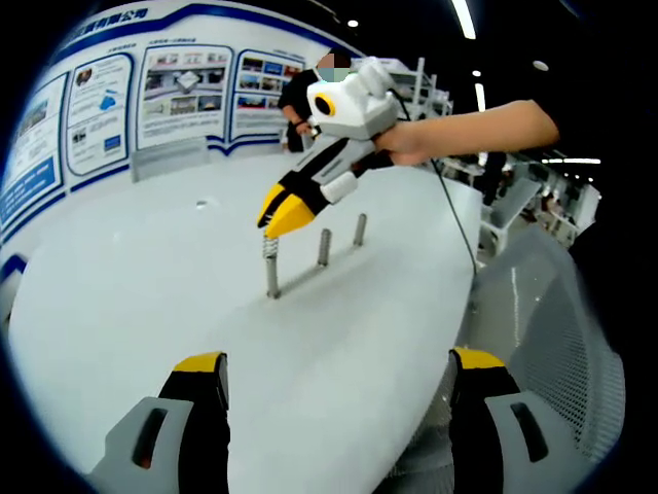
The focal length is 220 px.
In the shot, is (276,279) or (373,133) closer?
(373,133)

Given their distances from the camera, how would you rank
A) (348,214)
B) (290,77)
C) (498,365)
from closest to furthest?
(498,365) → (348,214) → (290,77)

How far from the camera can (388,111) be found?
172 millimetres

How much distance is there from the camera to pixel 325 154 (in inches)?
8.60

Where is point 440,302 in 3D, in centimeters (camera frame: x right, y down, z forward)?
(15.6, 7.3, 28.7)

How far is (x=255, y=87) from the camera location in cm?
175.6

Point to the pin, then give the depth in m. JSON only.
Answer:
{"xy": [272, 276], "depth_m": 0.238}

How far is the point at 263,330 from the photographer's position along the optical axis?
8.41 inches

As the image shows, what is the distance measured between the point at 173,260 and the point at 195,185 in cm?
43.9

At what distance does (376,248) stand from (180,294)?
1.070 ft

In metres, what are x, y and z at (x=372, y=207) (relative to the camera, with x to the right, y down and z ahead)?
(0.105, -0.121, 0.577)

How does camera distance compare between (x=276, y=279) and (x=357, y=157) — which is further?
(x=276, y=279)

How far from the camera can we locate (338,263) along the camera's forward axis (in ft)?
1.102

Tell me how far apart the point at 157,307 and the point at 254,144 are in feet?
8.012

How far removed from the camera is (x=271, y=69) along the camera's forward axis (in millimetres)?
1747

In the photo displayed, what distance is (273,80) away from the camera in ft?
6.090

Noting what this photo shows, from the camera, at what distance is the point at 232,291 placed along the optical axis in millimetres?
253

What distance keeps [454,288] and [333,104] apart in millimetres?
317
